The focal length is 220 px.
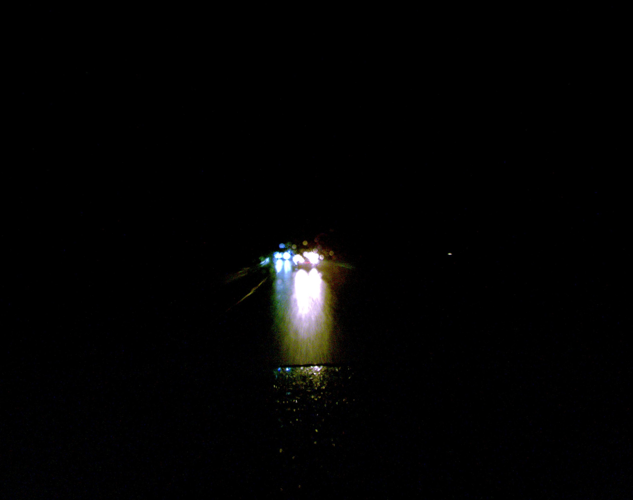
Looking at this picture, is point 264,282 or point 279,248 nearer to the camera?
point 264,282

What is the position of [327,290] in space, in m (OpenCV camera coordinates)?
(0.38, 1.58, 9.11)

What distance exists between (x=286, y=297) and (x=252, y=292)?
1745 mm

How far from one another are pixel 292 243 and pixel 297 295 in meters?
53.9

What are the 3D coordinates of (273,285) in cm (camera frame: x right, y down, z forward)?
(-220, 164, 1113)

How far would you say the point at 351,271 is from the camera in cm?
1580

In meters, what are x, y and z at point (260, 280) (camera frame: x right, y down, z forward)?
(-3.24, 1.57, 12.48)

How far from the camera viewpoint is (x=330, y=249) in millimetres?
62745

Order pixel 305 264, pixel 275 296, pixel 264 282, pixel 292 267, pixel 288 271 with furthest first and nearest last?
pixel 292 267
pixel 305 264
pixel 288 271
pixel 264 282
pixel 275 296

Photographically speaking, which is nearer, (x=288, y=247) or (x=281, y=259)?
(x=281, y=259)

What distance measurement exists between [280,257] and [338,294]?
31.3 metres

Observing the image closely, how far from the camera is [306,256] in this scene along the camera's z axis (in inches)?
862

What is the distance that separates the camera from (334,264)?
71.6ft

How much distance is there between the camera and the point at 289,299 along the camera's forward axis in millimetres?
7815

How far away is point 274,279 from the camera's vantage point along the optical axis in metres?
13.1

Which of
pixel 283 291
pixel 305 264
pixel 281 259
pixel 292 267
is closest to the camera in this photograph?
pixel 283 291

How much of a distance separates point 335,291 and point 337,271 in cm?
705

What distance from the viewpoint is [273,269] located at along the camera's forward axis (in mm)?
19157

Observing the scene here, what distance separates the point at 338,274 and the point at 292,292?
18.6ft

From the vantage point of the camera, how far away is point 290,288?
1003 cm

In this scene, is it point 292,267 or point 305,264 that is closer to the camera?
point 305,264

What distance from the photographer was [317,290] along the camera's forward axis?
917 centimetres

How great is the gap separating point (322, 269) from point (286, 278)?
508 cm
